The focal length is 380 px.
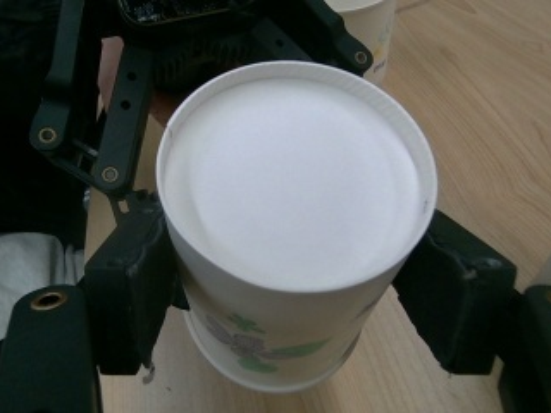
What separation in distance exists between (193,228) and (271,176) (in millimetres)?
20

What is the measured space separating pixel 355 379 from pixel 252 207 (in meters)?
0.158

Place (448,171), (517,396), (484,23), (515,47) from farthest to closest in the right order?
(484,23)
(515,47)
(448,171)
(517,396)

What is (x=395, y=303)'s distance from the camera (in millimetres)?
218

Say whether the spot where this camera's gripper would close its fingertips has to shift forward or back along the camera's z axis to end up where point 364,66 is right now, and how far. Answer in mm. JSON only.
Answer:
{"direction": "forward", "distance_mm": 34}

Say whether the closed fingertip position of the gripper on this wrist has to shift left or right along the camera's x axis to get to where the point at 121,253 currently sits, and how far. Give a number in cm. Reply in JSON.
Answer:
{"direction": "left", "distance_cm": 3.1}

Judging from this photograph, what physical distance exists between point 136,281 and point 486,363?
7.1 cm

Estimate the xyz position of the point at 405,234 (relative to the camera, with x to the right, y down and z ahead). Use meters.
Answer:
(0.026, 0.006, 0.076)

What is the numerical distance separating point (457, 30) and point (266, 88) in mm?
355

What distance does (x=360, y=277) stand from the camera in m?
0.068

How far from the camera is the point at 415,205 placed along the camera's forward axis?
7.9 centimetres

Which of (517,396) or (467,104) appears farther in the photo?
(467,104)

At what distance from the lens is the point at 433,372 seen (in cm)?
19.3

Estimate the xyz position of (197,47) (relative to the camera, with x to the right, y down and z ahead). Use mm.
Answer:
(-30, -61, 140)

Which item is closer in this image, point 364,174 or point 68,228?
point 364,174

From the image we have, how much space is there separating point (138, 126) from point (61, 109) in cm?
2.4

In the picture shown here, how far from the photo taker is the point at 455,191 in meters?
0.255

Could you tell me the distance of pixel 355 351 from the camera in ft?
0.677

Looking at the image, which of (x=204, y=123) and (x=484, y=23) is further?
(x=484, y=23)

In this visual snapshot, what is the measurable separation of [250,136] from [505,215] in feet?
0.702

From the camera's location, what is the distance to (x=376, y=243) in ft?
0.246

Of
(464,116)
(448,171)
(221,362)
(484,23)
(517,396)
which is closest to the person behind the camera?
(517,396)

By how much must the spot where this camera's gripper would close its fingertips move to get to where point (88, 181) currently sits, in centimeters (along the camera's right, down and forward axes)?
(-6.1, -1.4, 0.2)

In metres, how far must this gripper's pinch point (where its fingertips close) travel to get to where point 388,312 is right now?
0.132

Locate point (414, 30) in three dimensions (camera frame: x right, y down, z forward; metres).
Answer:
(0.137, -0.175, 0.379)

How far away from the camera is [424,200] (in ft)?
0.260

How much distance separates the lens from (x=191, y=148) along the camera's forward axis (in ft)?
0.267
